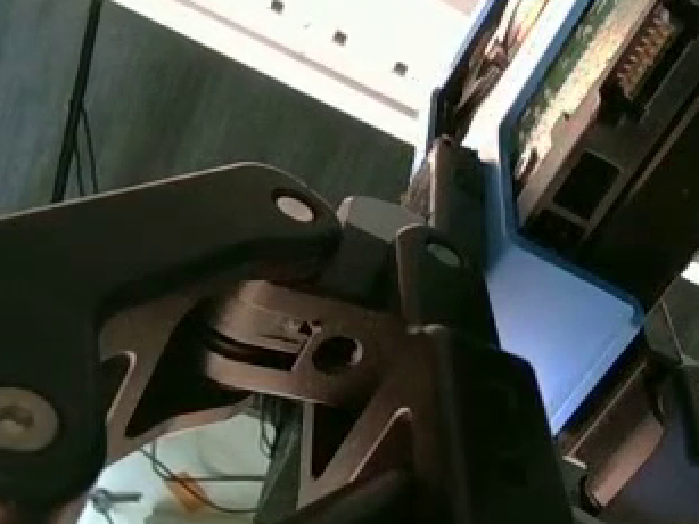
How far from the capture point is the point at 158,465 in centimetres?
162.7

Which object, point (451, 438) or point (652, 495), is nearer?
point (451, 438)

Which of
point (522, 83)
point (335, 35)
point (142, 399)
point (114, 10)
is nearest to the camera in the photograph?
point (142, 399)

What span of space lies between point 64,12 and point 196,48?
0.197 m

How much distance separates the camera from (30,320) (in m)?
0.082

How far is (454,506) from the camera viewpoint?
0.075 meters

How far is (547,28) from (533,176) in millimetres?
40

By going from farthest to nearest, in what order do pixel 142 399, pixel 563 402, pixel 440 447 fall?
pixel 563 402, pixel 142 399, pixel 440 447

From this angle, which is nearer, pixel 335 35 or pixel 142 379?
pixel 142 379

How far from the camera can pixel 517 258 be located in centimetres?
12.5

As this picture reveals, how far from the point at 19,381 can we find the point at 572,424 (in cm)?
8.9

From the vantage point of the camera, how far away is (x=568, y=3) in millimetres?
154

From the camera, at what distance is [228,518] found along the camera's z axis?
167.5cm

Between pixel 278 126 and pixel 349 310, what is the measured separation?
4.416 ft

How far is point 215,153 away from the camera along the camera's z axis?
4.821 ft

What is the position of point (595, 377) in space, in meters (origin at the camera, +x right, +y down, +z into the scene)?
(0.037, 0.017, 0.132)

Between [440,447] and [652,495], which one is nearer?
[440,447]

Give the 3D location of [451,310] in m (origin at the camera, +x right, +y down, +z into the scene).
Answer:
(0.012, 0.006, 0.105)

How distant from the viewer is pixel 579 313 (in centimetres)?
12.8

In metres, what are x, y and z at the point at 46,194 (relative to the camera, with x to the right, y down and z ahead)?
(-0.491, -0.108, 1.562)

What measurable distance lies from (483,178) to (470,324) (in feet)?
0.164

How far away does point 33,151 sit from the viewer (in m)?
1.523
